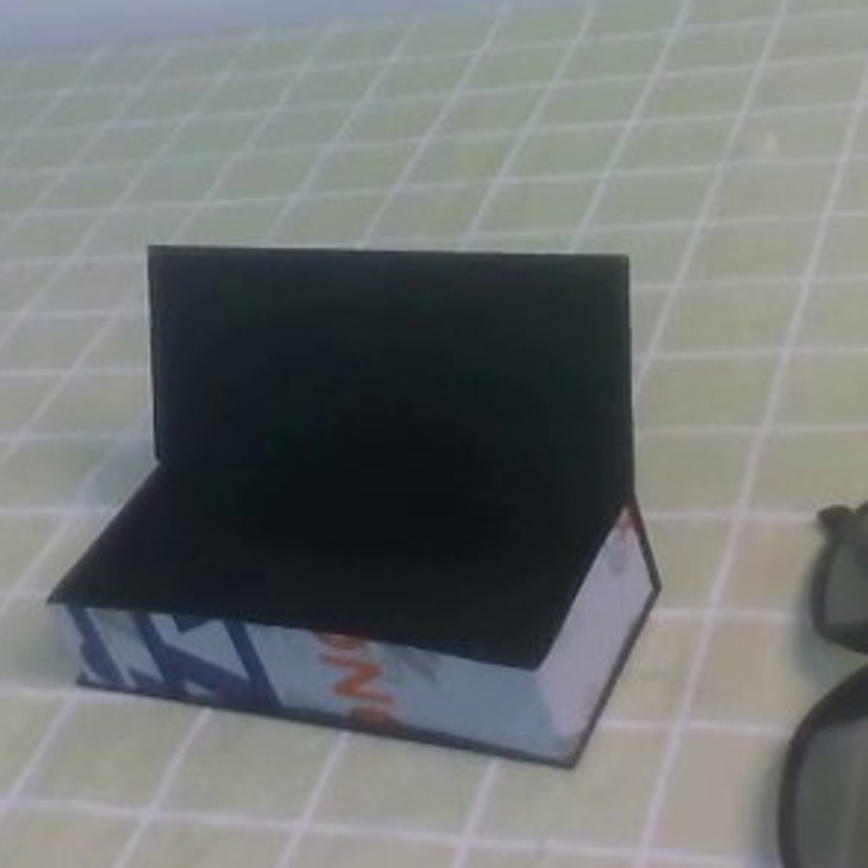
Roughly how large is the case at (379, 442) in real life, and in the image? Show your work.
True size: about 13.4 cm
Edges: (331, 725), (412, 253)
Size in pixels = sqrt((412 - 331)^2 + (725 - 253)^2) = 479 px
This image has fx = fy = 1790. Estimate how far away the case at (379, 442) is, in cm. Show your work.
Depth = focal length * true size / size in pixels = 1790 * 13.4 / 479 = 50.1 cm
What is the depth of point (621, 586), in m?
0.50
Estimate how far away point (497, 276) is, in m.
0.49
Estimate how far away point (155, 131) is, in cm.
86.8
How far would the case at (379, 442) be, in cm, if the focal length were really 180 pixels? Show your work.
Depth = focal length * true size / size in pixels = 180 * 13.4 / 479 = 5.0 cm
